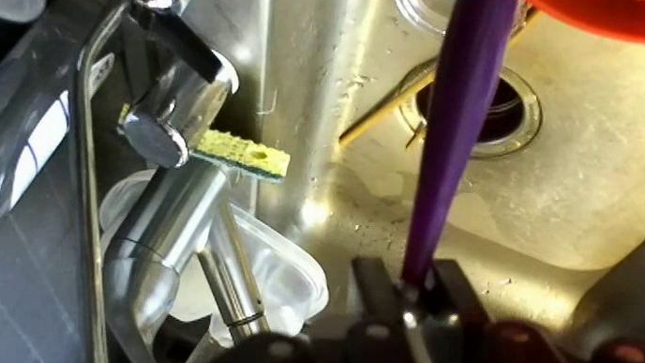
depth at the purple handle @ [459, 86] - 14.0 centimeters.
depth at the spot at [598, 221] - 63.2 centimeters.
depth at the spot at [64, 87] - 40.4 centimeters.
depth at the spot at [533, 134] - 58.5 centimeters.
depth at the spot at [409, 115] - 62.2 centimeters.
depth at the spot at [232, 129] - 48.4 centimeters.
